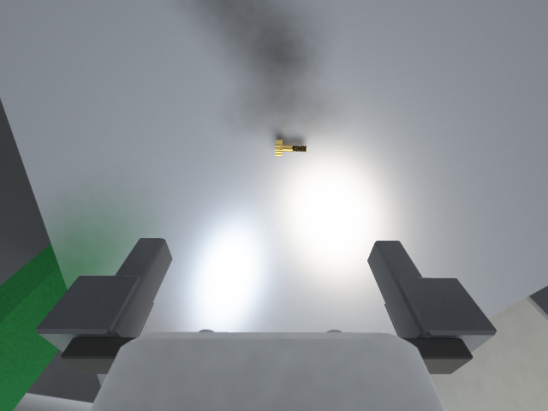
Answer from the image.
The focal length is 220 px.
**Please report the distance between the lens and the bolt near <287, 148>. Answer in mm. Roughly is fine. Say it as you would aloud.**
One hundred ninety-four millimetres.

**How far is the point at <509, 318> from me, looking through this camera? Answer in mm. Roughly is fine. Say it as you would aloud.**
One thousand fourteen millimetres.

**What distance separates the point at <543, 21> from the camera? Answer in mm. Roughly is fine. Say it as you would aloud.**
One hundred forty-six millimetres.

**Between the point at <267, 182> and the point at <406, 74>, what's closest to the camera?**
The point at <406, 74>.

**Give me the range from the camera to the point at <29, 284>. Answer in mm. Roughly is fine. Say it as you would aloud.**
Eight hundred fifty-two millimetres.

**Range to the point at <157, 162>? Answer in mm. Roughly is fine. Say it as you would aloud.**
Two hundred twenty millimetres.

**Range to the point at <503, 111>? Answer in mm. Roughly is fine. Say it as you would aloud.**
One hundred seventy-eight millimetres.

